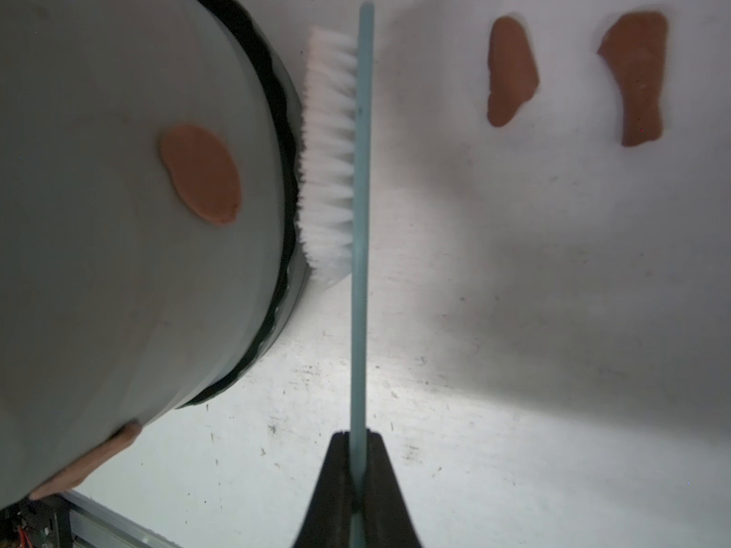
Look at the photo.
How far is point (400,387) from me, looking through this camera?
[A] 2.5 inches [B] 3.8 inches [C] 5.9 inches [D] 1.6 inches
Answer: C
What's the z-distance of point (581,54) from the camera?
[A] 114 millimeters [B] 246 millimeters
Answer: A
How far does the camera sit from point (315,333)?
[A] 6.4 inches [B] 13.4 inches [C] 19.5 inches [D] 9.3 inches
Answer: A
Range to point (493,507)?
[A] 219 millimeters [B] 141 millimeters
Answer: B
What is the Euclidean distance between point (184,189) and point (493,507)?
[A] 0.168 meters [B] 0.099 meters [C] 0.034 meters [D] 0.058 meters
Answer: A
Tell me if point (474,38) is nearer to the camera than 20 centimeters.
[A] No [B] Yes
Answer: B
